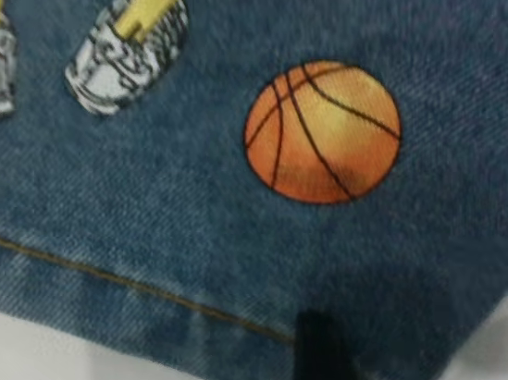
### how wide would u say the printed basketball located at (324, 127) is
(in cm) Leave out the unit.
2.8

